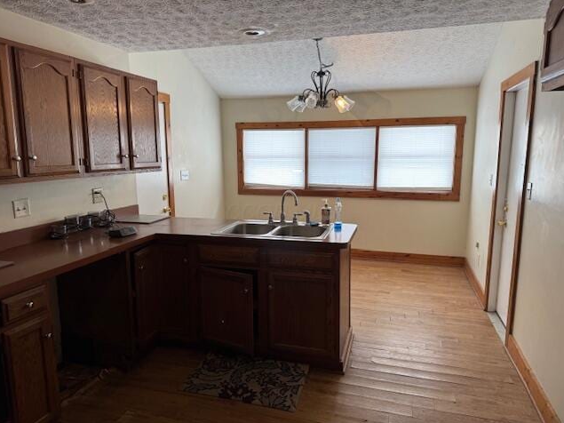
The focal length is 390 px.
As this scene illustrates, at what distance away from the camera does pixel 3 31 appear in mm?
2246

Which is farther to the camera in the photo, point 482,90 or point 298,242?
point 482,90

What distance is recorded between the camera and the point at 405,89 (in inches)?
190

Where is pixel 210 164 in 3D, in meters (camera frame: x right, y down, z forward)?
(-0.96, -0.63, 5.27)

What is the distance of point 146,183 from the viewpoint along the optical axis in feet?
12.5

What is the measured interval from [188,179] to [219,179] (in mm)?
952

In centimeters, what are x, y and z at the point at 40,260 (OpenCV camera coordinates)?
(-130, 26, 209)

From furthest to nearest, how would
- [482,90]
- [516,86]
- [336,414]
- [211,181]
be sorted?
[211,181] > [482,90] > [516,86] > [336,414]

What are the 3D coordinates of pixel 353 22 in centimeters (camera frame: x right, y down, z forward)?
(46, -120, 248)

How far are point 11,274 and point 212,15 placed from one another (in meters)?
1.78

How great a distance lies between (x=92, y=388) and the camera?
248cm

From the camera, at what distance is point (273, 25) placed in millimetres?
2508

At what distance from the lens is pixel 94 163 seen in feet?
8.54

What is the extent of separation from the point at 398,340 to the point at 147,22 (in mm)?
2900

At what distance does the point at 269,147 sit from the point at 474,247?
9.60ft

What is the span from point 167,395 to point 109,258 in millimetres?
943

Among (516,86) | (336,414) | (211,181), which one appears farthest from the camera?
(211,181)

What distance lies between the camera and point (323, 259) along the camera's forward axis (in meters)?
2.48

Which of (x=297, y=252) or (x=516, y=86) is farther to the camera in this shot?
(x=516, y=86)

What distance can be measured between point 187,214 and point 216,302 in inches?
83.8

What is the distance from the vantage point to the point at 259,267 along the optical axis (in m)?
2.62

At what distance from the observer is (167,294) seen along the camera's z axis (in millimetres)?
2854
